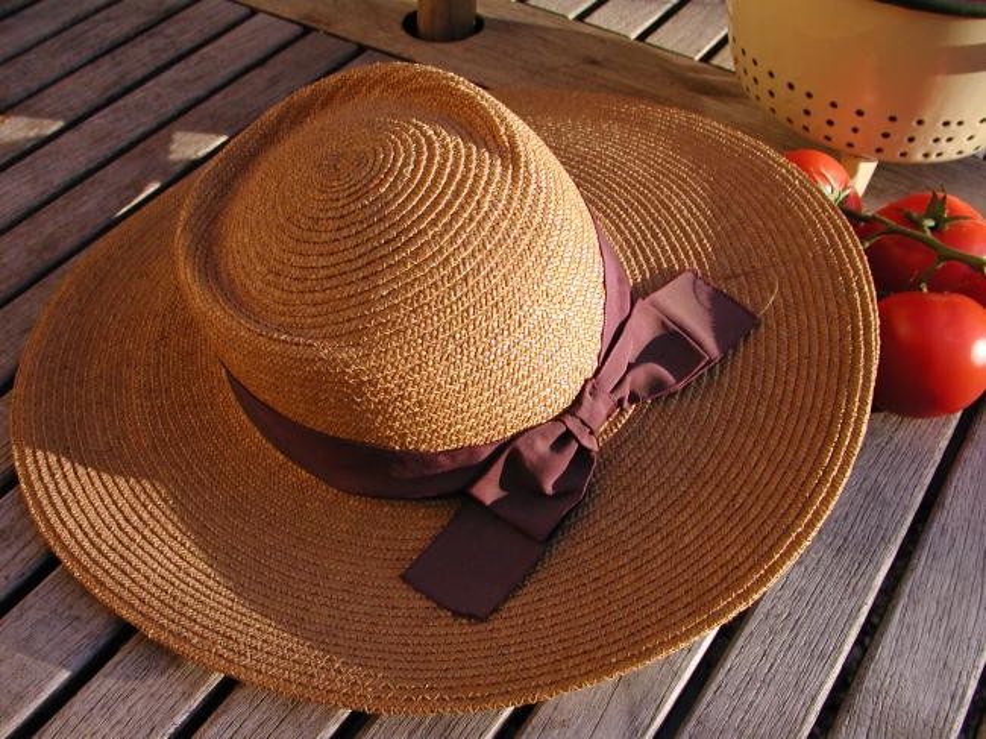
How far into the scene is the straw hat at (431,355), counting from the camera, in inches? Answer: 28.1 inches
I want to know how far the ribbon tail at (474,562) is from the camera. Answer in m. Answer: 0.754 meters
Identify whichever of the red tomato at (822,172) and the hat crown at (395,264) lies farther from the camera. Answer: the red tomato
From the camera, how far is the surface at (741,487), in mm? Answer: 759 millimeters
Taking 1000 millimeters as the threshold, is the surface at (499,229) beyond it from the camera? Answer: no
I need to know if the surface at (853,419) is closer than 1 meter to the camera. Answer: yes
